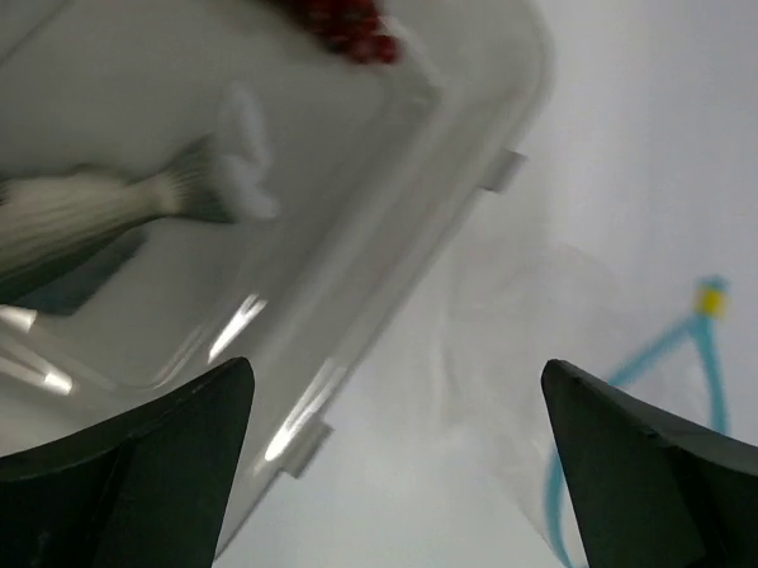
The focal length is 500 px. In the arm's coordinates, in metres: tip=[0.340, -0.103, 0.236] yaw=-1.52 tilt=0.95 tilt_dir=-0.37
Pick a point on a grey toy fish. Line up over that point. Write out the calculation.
Grey toy fish: at (64, 222)
Going straight down, the gripper lands at: (246, 327)
Offset right in the image ≈ -0.103 m
Offset up in the image ≈ 0.061 m
Image right, in the arm's axes = (cos(yaw), sin(yaw)) = (cos(-1.52), sin(-1.52)) = (0.051, -0.999)
Image up, in the arm's axes = (-sin(yaw), cos(yaw)) = (0.999, 0.051)
Move = offset right × image right + offset up × image up = -0.103 × (0.051, -0.999) + 0.061 × (0.999, 0.051) = (0.056, 0.106) m
Goal = tip + move = (0.340, -0.103) + (0.056, 0.106) = (0.396, 0.003) m
Length of the move = √(0.056² + 0.106²) = 0.120 m
Lined up before the move (within 0.02 m)? 0.120 ≥ 0.02, so no
